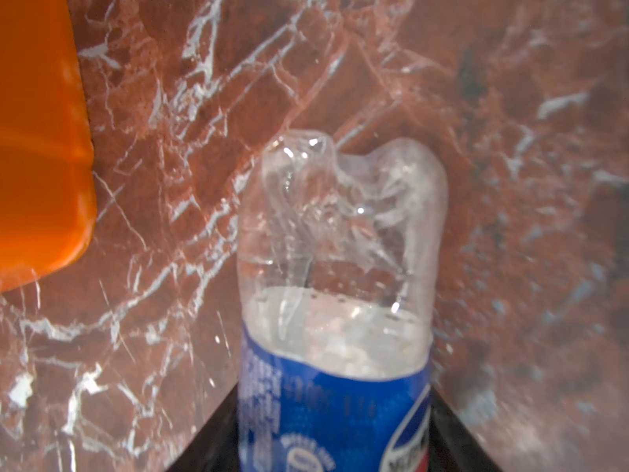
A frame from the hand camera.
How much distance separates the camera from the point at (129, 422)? Approx. 13.6 centimetres
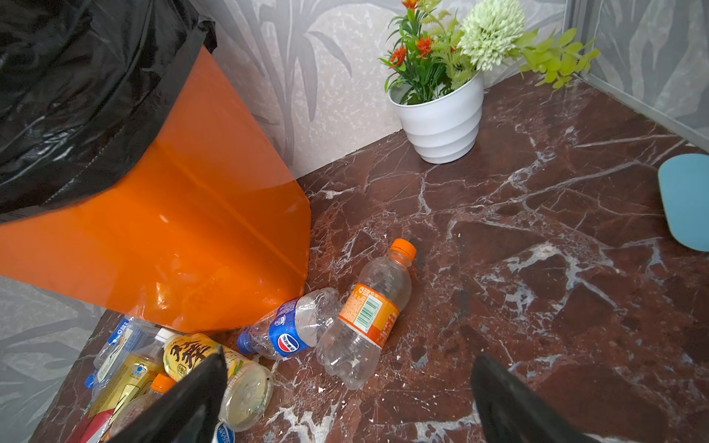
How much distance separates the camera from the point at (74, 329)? Approx. 64.5 centimetres
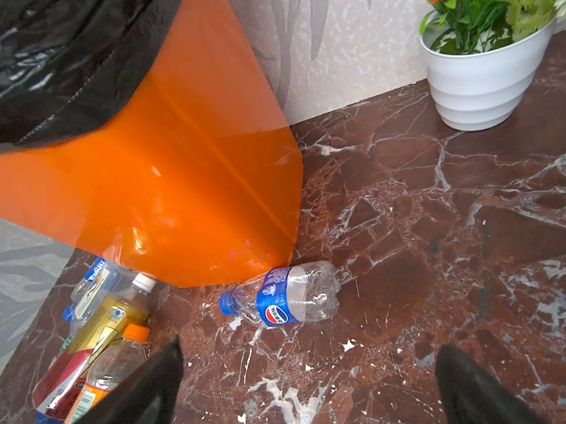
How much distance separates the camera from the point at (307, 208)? Approx. 40.2 centimetres
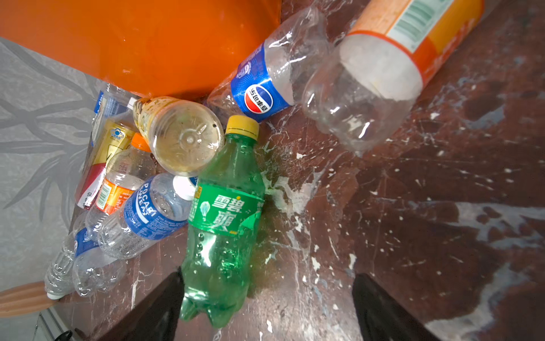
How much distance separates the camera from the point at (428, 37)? Approx. 9.5 centimetres
